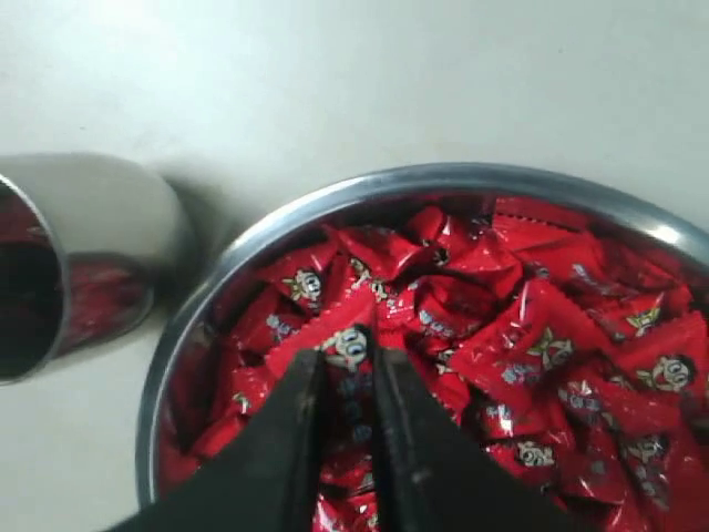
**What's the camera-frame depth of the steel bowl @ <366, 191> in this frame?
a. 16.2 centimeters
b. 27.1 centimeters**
a

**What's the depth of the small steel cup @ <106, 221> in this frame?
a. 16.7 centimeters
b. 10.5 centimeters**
a

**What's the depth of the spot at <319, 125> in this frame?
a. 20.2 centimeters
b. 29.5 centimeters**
a

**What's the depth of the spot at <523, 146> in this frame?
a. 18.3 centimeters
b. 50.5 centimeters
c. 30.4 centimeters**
a

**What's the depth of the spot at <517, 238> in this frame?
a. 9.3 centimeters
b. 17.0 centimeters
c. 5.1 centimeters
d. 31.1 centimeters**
b

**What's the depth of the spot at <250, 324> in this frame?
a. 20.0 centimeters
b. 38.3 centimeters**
a

